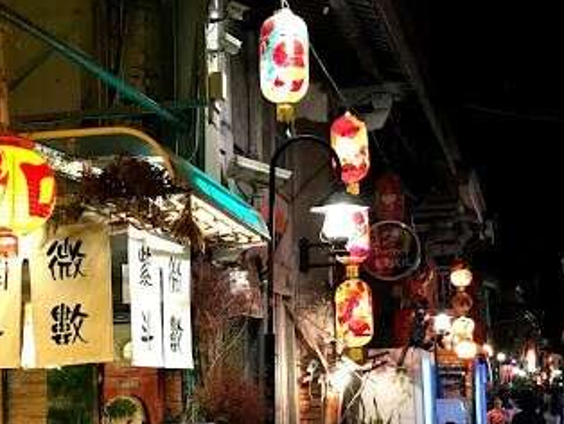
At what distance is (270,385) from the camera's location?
10173mm

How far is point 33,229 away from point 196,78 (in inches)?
171

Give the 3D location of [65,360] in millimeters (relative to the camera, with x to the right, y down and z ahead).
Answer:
(-2043, 1394, 9385)

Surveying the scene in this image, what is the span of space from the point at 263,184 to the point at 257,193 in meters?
0.17

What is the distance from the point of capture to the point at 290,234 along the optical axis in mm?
17507

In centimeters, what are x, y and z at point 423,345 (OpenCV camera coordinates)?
(257, 247, 1882)

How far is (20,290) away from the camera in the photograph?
961 centimetres

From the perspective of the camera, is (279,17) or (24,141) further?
(279,17)

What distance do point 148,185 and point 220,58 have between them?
4348 millimetres

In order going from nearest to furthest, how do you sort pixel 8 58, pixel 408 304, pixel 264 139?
pixel 8 58, pixel 264 139, pixel 408 304

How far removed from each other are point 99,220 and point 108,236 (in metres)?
0.18

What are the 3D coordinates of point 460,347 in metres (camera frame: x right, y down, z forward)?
(4.24, 3.25, 24.50)

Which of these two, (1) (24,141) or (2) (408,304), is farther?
(2) (408,304)

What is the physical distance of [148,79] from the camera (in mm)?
11975

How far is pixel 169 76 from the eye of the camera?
12088 mm

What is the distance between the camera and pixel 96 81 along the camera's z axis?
39.1ft

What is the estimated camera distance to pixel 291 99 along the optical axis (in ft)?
41.5

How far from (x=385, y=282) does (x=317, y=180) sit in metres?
2.50

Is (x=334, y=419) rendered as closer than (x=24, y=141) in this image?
No

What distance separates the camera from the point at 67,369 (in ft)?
35.3

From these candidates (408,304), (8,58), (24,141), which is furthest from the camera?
(408,304)

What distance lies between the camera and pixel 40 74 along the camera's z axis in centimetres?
1208

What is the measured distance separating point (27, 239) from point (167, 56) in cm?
342
